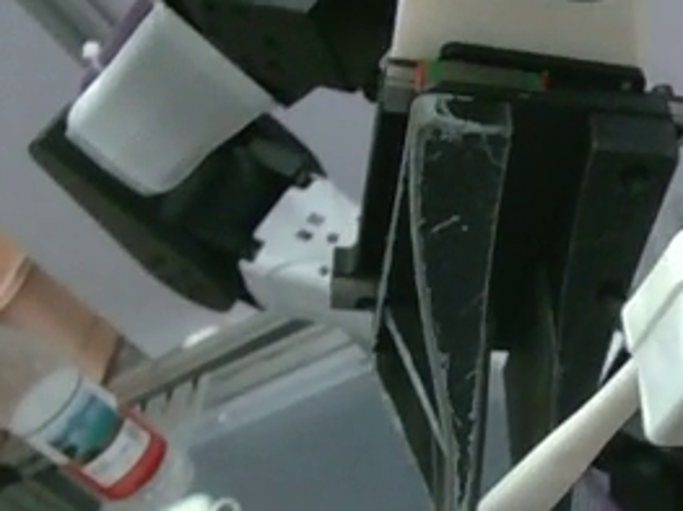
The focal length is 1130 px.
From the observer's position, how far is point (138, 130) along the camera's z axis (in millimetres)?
529

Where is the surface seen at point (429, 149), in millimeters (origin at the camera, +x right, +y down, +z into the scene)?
(20, -23, 255)

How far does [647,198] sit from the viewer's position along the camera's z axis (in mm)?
261

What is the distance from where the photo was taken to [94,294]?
1136mm

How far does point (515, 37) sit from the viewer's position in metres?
0.262

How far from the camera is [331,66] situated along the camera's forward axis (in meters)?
0.379

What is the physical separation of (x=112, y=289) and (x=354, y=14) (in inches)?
31.04

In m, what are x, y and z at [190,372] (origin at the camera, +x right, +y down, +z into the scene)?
(-0.125, 0.104, 1.057)

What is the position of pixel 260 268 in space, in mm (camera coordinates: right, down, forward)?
(-37, 7, 600)

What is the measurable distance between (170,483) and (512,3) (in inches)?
29.56

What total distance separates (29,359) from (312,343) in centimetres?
21.5

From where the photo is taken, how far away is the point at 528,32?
0.261 m

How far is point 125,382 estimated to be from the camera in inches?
43.59

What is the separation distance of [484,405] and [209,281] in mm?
355

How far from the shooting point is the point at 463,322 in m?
0.270

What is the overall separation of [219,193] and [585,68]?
34.7 centimetres

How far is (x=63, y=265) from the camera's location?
3.662ft

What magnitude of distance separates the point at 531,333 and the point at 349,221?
0.998ft
